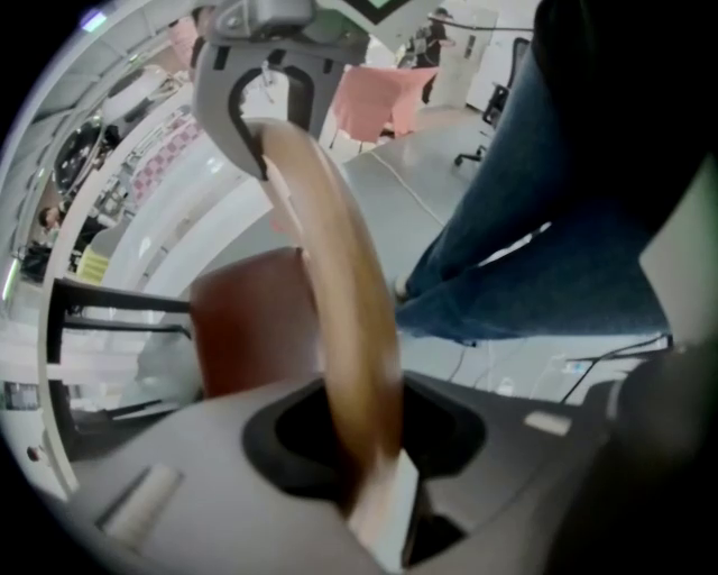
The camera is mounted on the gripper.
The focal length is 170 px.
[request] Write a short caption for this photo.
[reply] A fisheye view from a gripper at a curved brown piece, with a person in jeans standing nearby in a busy indoor room.
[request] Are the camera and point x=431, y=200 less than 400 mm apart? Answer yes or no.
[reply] no
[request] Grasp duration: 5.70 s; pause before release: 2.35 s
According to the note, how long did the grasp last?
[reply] 5.70 s
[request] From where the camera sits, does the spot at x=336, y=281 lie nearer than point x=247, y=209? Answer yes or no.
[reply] yes
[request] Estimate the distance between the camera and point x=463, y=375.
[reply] From the lens, point x=463, y=375 is about 638 mm away.
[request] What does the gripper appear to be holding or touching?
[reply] A curved, brown wood-coloured piece
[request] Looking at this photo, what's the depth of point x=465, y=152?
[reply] Measured from the camera, point x=465, y=152 is 991 mm away.
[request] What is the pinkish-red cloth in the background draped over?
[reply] A table
